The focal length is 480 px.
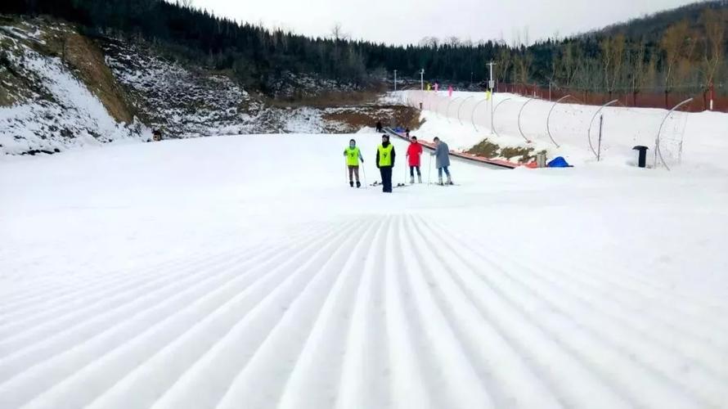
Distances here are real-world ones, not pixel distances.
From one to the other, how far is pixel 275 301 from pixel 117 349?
46.6 inches

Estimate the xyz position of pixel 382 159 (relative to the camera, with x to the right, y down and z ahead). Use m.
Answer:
(0.51, -1.24, 13.20)

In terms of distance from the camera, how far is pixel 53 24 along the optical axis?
41500 millimetres

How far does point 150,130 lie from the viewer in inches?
1641

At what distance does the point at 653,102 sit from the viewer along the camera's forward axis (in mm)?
28078

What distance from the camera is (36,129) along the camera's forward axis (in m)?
26.3

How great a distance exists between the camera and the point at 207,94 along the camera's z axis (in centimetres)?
6066

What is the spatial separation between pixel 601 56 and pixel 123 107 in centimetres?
7305

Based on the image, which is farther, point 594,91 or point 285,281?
point 594,91

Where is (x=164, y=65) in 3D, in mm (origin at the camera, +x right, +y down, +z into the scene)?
(-25714, -17826, 61219)

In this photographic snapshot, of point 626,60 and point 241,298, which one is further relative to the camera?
point 626,60

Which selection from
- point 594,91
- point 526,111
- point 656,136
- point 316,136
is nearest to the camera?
point 656,136

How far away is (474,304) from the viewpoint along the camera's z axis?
3.50 m

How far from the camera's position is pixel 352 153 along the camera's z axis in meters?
14.7

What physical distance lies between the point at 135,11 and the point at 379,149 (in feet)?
250

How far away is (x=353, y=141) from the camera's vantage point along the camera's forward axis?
46.4ft

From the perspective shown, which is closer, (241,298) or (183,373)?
(183,373)

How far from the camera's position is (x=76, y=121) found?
30641 mm

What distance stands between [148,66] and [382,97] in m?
32.0

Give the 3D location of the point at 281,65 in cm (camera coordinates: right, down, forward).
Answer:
(-1380, -2341, 7994)

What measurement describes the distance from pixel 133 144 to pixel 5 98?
6.81m

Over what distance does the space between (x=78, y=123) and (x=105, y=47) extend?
3056cm

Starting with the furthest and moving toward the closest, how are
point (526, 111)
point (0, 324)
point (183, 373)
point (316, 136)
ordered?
point (316, 136), point (526, 111), point (0, 324), point (183, 373)
